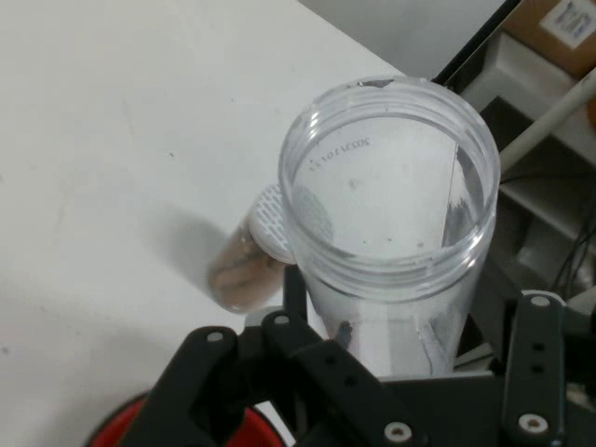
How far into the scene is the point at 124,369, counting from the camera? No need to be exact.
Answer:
Around 44 cm.
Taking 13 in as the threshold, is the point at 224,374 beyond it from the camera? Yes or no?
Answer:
No.
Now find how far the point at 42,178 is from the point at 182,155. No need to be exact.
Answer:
Around 13 cm.
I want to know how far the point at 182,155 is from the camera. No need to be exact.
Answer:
Around 57 cm.
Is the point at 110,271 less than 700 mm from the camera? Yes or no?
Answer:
Yes.
